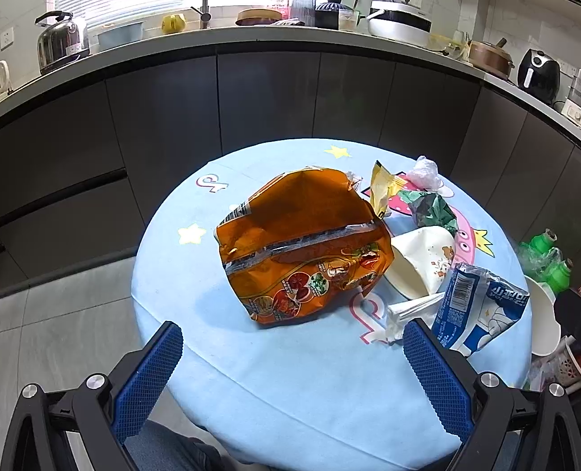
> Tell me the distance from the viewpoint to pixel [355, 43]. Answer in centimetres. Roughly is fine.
Depth: 76 centimetres.
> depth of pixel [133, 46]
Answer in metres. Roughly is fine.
Depth: 0.53 metres.
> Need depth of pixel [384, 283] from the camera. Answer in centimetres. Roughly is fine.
The camera is 29 centimetres from pixel [384, 283].
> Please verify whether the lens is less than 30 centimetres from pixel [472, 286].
Yes.
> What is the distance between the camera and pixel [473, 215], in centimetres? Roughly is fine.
40 centimetres or so.
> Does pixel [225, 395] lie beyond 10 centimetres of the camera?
Yes.
